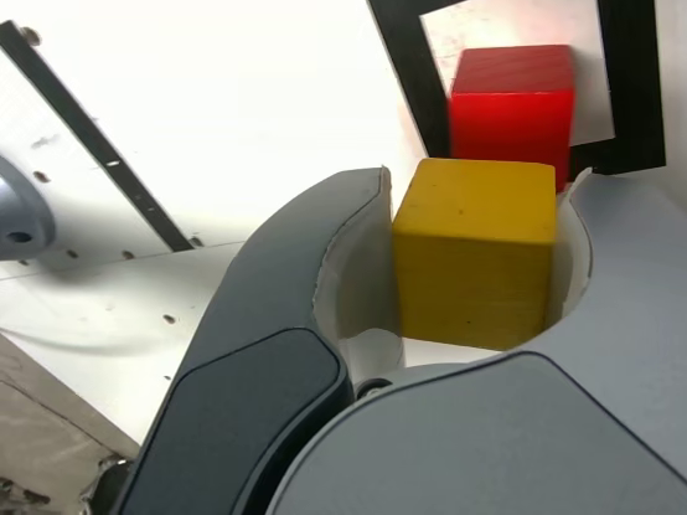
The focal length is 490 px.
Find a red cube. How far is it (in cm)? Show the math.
Position in the image: (514, 119)
Endpoints: (450, 117), (573, 117)
Apparent size = 573 - 450 = 123 px
Physical size ≈ 3.9 cm
Distance = focal length · physical size / apparent size = 490 · 3.9 / 123 = 15.5 cm
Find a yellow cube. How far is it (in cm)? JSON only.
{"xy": [473, 250], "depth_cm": 11.1}
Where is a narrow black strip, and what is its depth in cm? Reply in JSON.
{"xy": [86, 137], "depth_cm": 26.6}
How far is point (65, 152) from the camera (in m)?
0.278
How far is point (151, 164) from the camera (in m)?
0.268
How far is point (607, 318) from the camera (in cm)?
6.6
